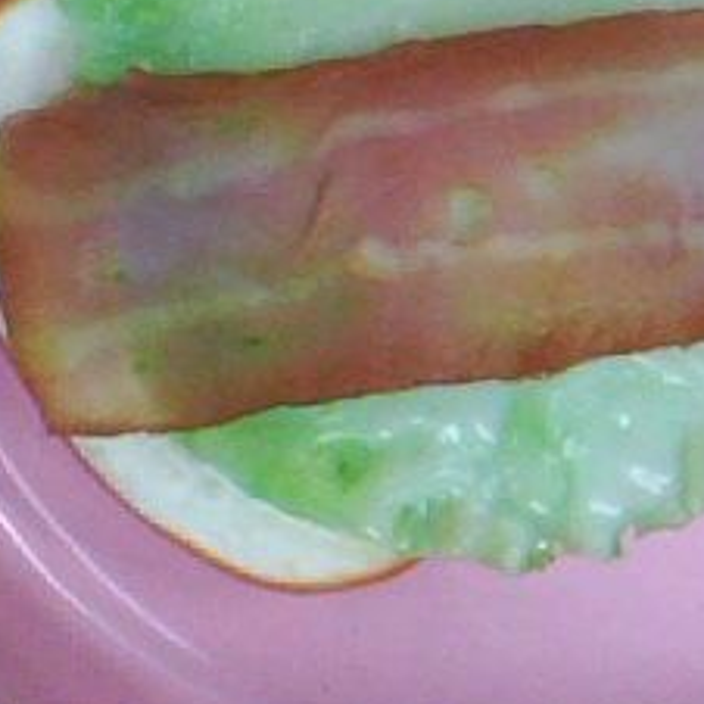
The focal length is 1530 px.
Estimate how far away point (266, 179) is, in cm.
18.3
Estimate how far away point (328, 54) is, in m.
0.194
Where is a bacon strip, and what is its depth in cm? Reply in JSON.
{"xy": [518, 200], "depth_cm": 18.0}
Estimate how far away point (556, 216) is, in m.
0.180
